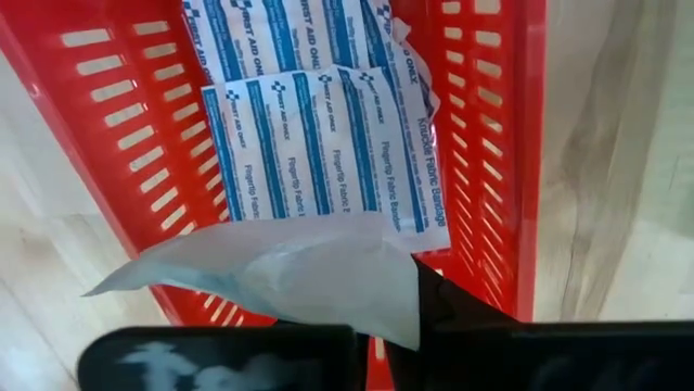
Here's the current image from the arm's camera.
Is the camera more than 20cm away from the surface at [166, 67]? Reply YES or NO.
NO
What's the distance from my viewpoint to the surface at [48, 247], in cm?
Somewhere near 18cm.
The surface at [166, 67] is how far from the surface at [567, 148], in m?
0.15m or so.
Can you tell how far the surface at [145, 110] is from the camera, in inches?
The camera is 4in from the surface at [145, 110].
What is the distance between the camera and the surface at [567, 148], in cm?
Looks like 14cm.
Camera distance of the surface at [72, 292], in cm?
The surface at [72, 292] sits about 20cm away.
